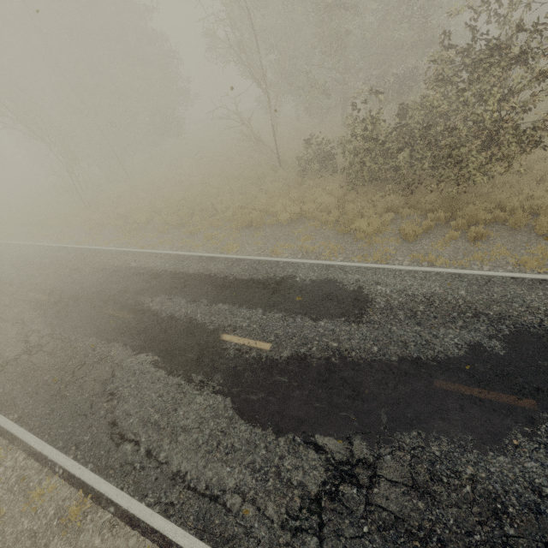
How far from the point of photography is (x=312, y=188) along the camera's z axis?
1387 cm

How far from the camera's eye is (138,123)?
25.5 m

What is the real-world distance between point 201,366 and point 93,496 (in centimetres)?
298

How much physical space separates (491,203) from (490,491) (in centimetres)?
887

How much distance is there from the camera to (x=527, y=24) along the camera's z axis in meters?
18.9

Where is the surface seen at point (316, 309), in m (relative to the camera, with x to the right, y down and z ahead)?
(1.14, 0.96, 7.37)

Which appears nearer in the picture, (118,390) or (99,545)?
(99,545)

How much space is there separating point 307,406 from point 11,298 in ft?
44.1

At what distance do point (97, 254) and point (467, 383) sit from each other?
15067 millimetres

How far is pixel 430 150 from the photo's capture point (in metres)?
9.75

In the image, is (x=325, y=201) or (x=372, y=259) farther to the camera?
(x=325, y=201)

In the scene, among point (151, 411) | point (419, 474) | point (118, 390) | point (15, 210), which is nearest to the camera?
point (419, 474)

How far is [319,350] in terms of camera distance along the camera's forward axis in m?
6.33

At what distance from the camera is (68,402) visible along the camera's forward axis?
6863 mm

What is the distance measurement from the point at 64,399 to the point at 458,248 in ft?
38.5

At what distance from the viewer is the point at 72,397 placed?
694cm

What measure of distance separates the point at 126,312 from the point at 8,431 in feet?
12.6

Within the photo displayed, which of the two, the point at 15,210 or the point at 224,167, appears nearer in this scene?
the point at 224,167

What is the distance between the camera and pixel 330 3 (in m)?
13.7

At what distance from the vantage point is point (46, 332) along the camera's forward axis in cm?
922

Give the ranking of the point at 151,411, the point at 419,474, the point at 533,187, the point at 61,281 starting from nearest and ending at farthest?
the point at 419,474
the point at 151,411
the point at 533,187
the point at 61,281

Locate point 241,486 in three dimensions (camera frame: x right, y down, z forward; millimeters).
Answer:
(-548, 3634, 4680)

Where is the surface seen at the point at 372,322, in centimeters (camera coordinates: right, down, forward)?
(238, 117, 664)
